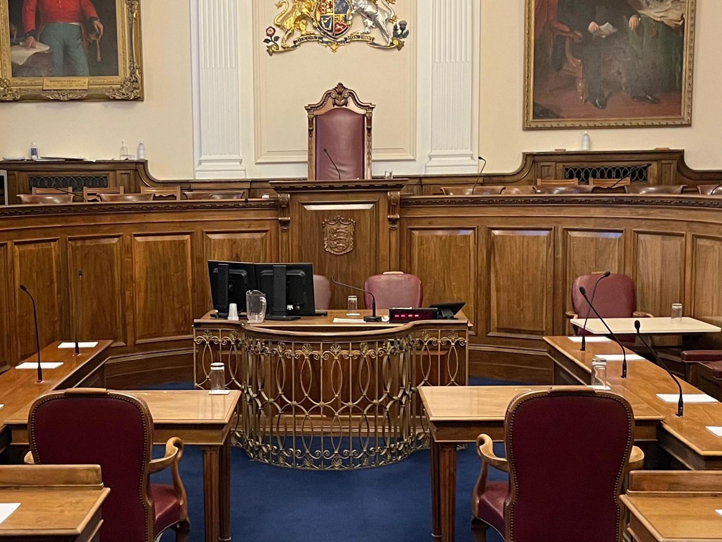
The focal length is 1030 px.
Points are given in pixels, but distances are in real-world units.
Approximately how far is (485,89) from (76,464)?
8341mm

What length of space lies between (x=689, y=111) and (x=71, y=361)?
24.9ft

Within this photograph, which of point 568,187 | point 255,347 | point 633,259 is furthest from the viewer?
point 568,187

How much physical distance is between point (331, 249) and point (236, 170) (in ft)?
11.4

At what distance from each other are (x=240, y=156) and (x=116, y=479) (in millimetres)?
7635

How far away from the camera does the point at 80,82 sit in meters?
10.7

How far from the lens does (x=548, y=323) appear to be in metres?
8.45

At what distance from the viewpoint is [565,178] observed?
11001 millimetres

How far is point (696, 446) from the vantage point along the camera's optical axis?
3.86m

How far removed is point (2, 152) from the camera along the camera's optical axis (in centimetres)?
1079

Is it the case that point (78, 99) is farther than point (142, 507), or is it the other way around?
point (78, 99)

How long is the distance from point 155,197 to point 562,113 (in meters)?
4.41

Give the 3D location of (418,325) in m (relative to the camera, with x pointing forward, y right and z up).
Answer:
(6.12, 0.33, -0.32)

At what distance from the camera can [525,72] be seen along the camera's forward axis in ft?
36.0

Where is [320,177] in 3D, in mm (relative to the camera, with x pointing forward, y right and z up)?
(10093, -410, 912)

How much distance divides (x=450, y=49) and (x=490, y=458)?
25.2 feet

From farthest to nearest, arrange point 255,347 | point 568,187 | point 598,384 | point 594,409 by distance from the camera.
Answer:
point 568,187 > point 255,347 > point 598,384 > point 594,409

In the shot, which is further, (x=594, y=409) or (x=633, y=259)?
(x=633, y=259)

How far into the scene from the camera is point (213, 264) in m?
6.41

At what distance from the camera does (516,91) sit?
36.2 feet

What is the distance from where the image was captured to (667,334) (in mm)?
6826

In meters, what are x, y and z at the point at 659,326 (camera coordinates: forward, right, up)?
(6.65, 1.84, -0.35)
